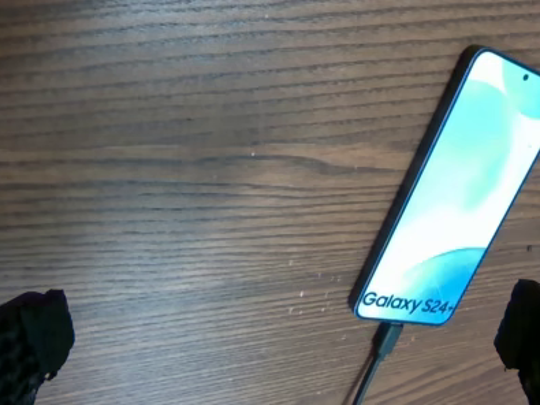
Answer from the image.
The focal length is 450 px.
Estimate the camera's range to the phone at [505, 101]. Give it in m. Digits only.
0.227
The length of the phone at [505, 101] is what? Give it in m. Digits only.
0.156
